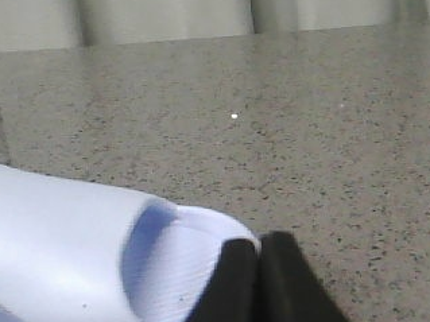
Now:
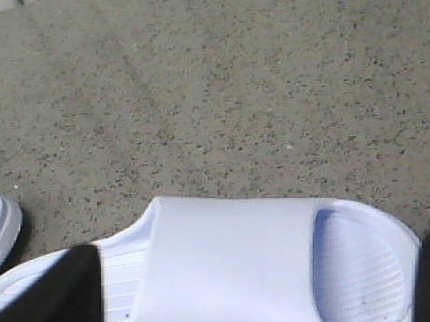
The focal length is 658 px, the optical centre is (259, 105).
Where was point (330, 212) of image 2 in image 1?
[172, 219]
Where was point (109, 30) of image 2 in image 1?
out of view
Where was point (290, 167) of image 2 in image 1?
hidden
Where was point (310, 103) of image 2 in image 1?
[182, 153]
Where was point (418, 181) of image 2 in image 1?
[276, 221]
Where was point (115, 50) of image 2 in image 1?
out of view
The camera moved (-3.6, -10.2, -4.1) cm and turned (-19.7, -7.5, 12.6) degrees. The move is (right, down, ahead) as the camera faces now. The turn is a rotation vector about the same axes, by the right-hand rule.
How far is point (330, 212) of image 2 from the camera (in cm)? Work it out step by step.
In image 1: (172, 219)
Lens distortion: small
Without the rotation = (172, 219) rotated by (19.7, 7.5, -12.6) degrees = (261, -1)
Parallax in y = -1 − 212 = -213 px
Pixels from centre = -1 − 105 = -106 px
Depth = (focal length × move down − pixels from centre × move ahead) ÷ parallax = (658 × (-10.2) − (-106) × (-4.1)) ÷ (-213) = (-6711.6 − 434.6) ÷ (-213) = -7146.2 ÷ (-213) = 33.6 cm
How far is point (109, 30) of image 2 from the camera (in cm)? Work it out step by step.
In image 1: out of view, so can't triangulate
Estimated depth ≈ 60.1 cm
